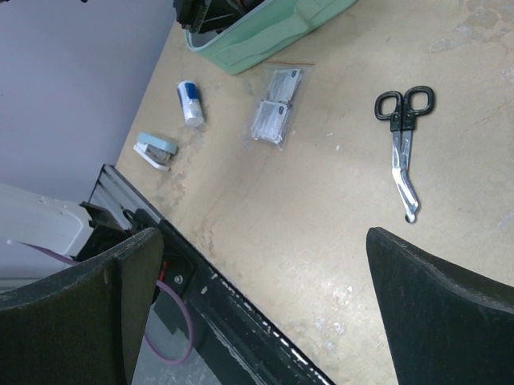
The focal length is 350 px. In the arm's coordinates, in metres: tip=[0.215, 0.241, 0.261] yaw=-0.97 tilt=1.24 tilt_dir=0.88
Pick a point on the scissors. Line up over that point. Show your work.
Scissors: at (404, 115)
Going straight down, the gripper lands at: (428, 263)
Gap right in the image: about -0.005 m
Gap up in the image: about 0.155 m
Image right, in the arm's axes = (cos(yaw), sin(yaw)) = (cos(-0.97), sin(-0.97)) = (0.565, -0.825)
Image up, in the arm's axes = (-sin(yaw), cos(yaw)) = (0.825, 0.565)
Move = gap right * image right + gap up * image up = -0.005 * (0.565, -0.825) + 0.155 * (0.825, 0.565) = (0.125, 0.092) m
New position = tip + move = (0.215, 0.241) + (0.125, 0.092) = (0.340, 0.333) m
Length of the move = sqrt(0.125^2 + 0.092^2) = 0.155 m
Lined up before moving (within 0.02 m)? 0.155 >= 0.02, so no
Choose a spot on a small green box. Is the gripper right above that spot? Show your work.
Small green box: at (281, 20)
Going straight down, the gripper lands at: (428, 263)
Gap right in the image: about -0.123 m
Gap up in the image: about 0.302 m
Image right, in the arm's axes = (cos(yaw), sin(yaw)) = (cos(-0.97), sin(-0.97)) = (0.565, -0.825)
Image up, in the arm's axes = (-sin(yaw), cos(yaw)) = (0.825, 0.565)
Move = gap right * image right + gap up * image up = -0.123 * (0.565, -0.825) + 0.302 * (0.825, 0.565) = (0.180, 0.272) m
New position = tip + move = (0.215, 0.241) + (0.180, 0.272) = (0.395, 0.513) m
Length of the move = sqrt(0.180^2 + 0.272^2) = 0.326 m
Lined up (within 0.02 m)? 0.326 >= 0.02, so no
